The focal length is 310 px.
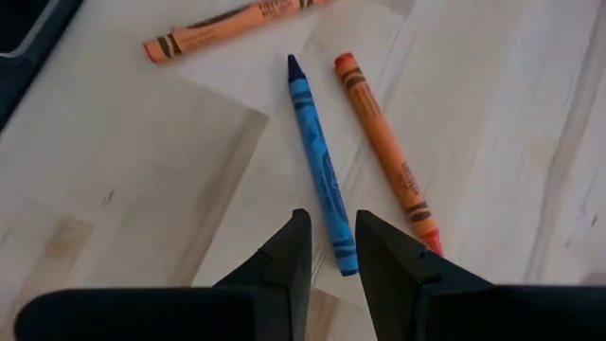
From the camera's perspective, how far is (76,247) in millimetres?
116

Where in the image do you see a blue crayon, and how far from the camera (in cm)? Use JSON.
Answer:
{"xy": [322, 170], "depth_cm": 12.1}

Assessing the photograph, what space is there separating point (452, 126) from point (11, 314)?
7.34 inches

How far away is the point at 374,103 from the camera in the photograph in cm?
12.8

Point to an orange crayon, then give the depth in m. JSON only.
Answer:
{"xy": [388, 152], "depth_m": 0.124}

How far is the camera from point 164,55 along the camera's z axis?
126 mm

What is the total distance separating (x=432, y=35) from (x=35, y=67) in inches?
6.65

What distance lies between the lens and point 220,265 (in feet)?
0.388

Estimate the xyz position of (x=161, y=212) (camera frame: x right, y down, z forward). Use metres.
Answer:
(-0.058, 0.017, 0.120)

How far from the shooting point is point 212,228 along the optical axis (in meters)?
0.120

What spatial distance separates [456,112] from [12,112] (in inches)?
7.23

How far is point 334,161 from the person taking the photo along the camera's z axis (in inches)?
5.02

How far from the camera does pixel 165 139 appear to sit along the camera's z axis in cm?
12.4

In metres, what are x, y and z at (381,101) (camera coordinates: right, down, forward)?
(0.031, -0.030, 0.133)

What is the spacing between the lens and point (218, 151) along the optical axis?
0.125m

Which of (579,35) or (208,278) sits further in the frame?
(579,35)

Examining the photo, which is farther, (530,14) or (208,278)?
(530,14)

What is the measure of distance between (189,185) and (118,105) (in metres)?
0.045
